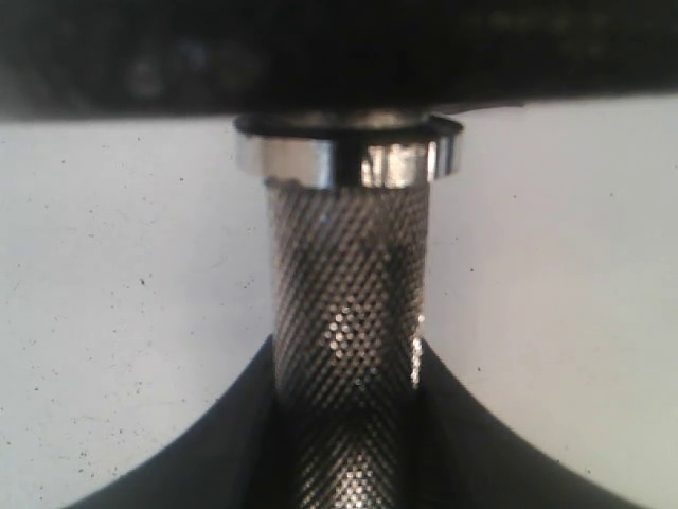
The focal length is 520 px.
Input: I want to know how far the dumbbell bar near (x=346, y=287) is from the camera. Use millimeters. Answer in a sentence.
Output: The range from the camera to the dumbbell bar near (x=346, y=287) is 81 mm.
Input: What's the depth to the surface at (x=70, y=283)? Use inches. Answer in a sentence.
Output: From the lens, the surface at (x=70, y=283) is about 6.9 in away.
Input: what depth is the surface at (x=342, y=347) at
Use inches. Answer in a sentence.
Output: Seen from the camera, the surface at (x=342, y=347) lies at a depth of 3.3 in.
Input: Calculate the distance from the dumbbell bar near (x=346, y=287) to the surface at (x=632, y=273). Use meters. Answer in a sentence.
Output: Between the dumbbell bar near (x=346, y=287) and the surface at (x=632, y=273), the distance is 0.142 m.
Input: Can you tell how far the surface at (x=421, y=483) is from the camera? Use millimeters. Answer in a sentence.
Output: In camera coordinates, the surface at (x=421, y=483) has a depth of 85 mm.
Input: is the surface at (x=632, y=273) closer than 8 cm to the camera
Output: No
